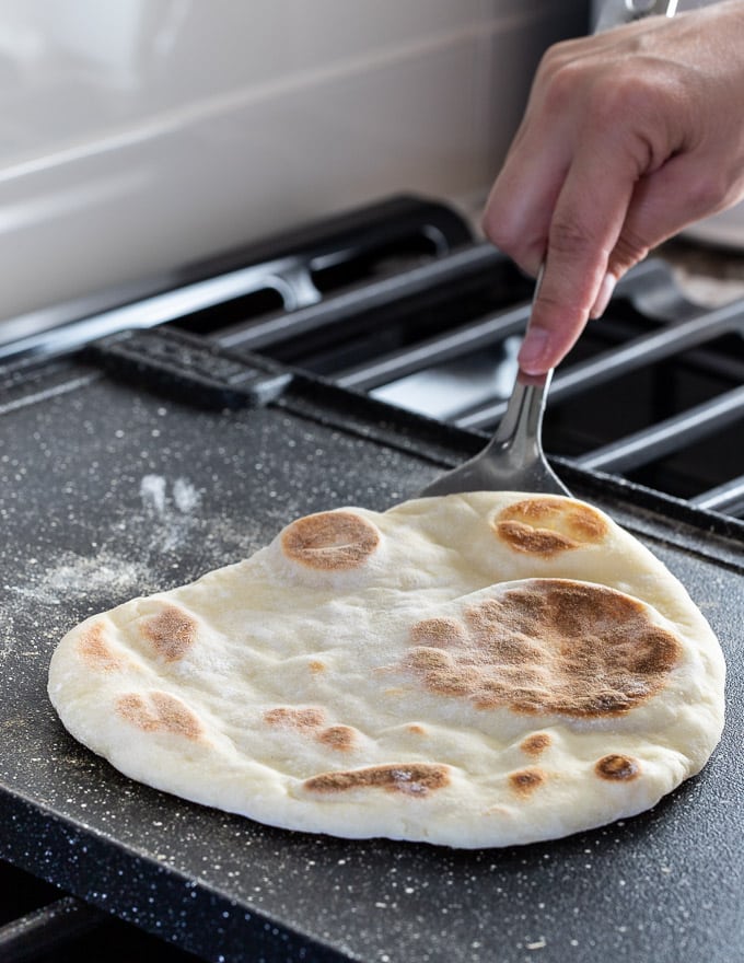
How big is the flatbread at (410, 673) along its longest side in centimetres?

22

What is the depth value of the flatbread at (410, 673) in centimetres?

74

